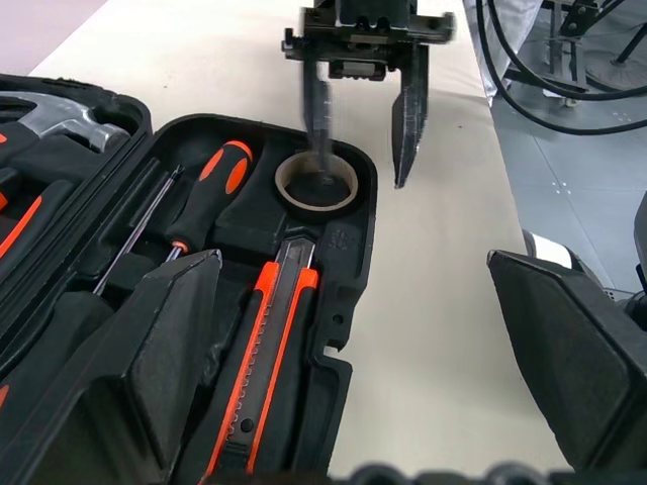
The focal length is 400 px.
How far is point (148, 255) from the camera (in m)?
0.203
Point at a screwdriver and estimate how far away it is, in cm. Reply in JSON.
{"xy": [218, 184], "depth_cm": 22.8}
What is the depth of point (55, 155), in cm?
22.9
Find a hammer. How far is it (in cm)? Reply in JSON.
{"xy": [57, 115], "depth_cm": 25.3}
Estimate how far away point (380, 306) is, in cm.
21.7
